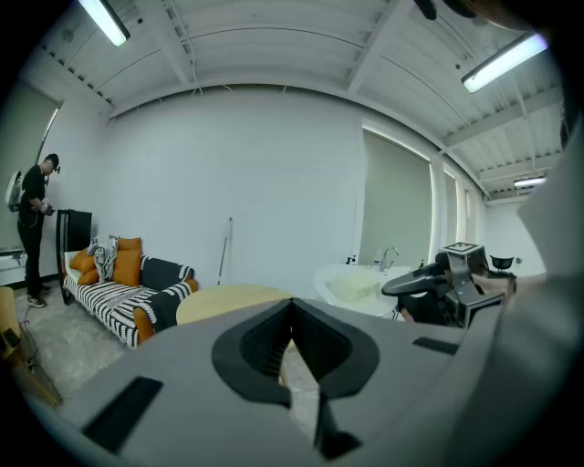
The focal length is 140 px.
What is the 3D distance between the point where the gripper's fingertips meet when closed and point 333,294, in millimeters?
141

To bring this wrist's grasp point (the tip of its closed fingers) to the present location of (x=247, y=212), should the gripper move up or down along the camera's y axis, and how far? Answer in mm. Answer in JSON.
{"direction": "up", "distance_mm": 227}

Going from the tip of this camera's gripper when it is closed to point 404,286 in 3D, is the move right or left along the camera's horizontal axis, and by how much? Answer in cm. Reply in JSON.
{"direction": "right", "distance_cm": 17.5}

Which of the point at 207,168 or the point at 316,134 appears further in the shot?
the point at 316,134

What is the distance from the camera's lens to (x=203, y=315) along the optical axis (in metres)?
0.445

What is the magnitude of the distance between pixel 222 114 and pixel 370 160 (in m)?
1.671

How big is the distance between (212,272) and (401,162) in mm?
2441

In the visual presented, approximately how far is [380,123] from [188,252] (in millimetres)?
2604

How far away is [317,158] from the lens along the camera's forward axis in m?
1.208

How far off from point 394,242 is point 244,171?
67.35 inches

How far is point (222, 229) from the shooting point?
1.135 metres

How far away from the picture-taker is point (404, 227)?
1.335m

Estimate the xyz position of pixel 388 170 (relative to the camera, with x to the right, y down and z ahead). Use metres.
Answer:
(1.100, -0.720, 1.307)

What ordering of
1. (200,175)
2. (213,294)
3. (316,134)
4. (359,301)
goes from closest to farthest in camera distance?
(359,301)
(213,294)
(200,175)
(316,134)

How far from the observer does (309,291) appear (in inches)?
48.22

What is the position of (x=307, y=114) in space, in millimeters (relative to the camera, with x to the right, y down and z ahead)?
(160, -1260, 1190)

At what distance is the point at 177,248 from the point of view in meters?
1.093

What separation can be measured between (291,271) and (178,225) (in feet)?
3.790

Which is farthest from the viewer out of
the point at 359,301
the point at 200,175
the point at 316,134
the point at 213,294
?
the point at 316,134

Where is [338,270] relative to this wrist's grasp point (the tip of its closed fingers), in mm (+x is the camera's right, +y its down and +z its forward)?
(89, 25, 165)

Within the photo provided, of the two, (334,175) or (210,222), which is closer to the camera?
(210,222)

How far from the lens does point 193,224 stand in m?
1.107

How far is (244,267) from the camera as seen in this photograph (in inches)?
45.68

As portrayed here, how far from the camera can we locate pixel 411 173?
1350mm

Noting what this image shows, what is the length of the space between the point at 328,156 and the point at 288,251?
3.251 feet

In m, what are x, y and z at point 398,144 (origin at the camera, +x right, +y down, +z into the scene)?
(1.371, -1.144, 1.332)

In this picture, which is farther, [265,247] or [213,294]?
[265,247]
